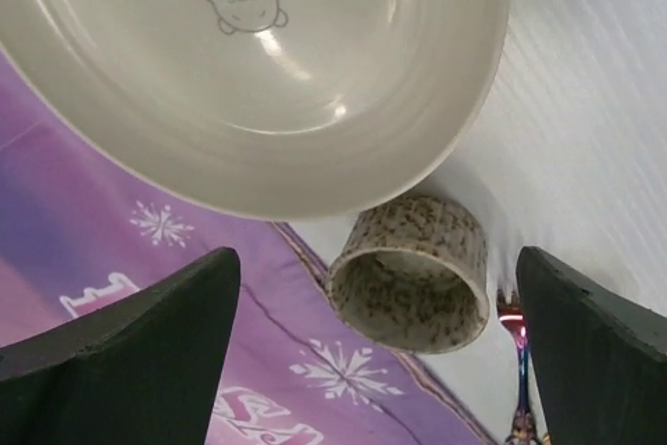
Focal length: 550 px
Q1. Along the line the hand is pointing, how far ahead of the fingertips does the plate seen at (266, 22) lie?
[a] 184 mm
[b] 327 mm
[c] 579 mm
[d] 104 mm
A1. [d]

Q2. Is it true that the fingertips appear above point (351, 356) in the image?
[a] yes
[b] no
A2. [a]

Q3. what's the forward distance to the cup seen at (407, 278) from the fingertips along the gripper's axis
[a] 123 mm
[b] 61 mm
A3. [b]

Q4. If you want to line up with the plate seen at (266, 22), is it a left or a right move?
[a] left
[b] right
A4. [a]

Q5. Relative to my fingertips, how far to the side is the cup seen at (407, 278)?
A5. 13 mm right

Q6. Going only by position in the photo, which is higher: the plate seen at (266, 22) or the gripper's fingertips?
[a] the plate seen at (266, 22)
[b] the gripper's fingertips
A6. [a]

